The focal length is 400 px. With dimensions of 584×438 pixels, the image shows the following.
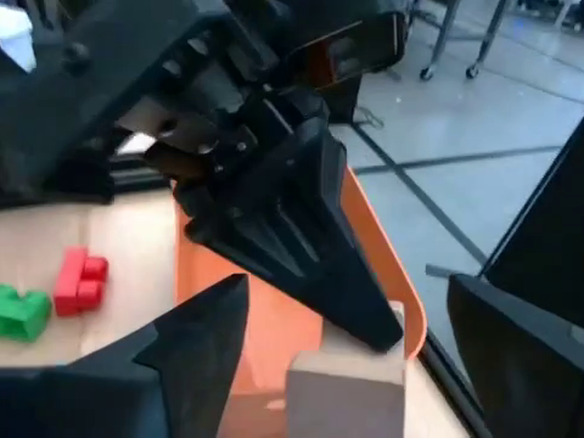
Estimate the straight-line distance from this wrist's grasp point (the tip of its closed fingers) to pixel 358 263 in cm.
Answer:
2.9

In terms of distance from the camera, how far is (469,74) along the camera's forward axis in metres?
3.460

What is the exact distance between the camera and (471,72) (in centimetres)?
343.6

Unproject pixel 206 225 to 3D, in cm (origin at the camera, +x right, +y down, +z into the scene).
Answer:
(-2.7, 0.2, 12.7)

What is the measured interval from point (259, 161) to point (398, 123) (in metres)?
2.715

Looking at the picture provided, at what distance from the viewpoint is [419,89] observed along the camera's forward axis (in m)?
3.149

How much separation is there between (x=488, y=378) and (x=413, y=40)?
164.54 inches

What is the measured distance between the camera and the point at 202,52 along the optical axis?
3.88 inches

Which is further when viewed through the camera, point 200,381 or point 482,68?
point 482,68

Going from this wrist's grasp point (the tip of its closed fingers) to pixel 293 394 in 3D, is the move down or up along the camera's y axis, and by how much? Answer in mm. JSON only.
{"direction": "down", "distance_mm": 34}

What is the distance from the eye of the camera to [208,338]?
0.077m

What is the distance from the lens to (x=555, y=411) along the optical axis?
0.209 ft

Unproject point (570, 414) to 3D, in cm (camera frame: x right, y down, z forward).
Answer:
(4.5, 3.1, 6.0)

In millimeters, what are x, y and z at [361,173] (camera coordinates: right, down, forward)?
(385, -249, 2144)

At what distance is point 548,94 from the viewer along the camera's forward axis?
337.7cm

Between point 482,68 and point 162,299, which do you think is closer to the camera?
point 162,299

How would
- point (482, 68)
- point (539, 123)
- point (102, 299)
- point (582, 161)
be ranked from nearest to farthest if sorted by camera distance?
point (102, 299) → point (582, 161) → point (539, 123) → point (482, 68)

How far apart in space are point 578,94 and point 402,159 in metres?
2.221

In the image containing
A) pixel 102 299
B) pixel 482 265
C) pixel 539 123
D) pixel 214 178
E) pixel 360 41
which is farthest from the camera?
pixel 539 123

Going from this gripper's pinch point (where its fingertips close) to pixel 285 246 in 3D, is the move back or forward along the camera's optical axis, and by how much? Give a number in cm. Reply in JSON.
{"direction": "forward", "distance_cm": 3.1}

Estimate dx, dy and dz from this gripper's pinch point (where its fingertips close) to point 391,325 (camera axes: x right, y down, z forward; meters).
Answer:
(0.018, 0.018, 0.026)

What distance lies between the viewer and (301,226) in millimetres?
139

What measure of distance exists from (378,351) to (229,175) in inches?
3.01

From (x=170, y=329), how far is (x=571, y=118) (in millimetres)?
3839

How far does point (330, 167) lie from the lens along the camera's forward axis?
0.469ft

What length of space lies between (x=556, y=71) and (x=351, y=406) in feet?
15.315

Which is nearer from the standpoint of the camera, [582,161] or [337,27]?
[337,27]
